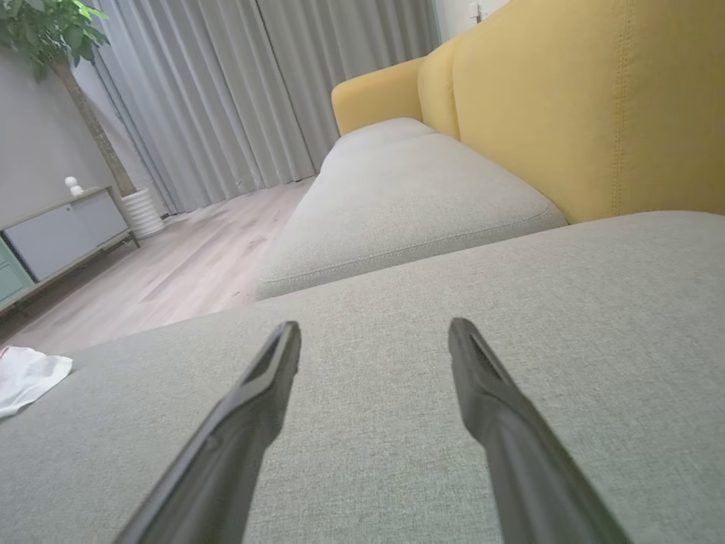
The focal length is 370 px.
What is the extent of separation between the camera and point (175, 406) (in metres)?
0.298

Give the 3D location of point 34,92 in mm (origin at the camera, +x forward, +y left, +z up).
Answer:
(2743, 2376, 1301)

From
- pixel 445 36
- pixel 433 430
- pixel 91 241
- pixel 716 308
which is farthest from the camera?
pixel 445 36

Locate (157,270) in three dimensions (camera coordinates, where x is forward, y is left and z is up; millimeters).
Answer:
(2247, 1225, 8)

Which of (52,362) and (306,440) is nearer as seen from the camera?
(306,440)

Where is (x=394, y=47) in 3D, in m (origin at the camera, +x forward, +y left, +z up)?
(3.370, -0.281, 1.941)

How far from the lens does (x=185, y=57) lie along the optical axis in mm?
3444

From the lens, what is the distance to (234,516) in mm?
62

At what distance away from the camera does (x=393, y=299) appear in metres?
0.365

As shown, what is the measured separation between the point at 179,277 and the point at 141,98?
2533mm

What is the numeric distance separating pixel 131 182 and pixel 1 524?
362.8 centimetres

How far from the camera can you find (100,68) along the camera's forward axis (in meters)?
3.445

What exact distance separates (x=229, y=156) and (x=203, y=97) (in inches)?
21.57

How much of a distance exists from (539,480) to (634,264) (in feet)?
1.109

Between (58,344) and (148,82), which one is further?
(148,82)

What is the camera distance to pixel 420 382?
24.9 cm

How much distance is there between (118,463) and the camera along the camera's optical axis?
0.259m

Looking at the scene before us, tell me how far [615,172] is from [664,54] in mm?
146

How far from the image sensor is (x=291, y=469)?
0.214m

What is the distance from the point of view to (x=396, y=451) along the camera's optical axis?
0.207 m

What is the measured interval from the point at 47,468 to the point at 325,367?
232mm

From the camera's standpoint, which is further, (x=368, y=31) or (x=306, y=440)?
(x=368, y=31)

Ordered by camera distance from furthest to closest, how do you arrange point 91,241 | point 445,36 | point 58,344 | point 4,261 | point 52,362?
point 445,36 > point 91,241 > point 4,261 > point 58,344 > point 52,362
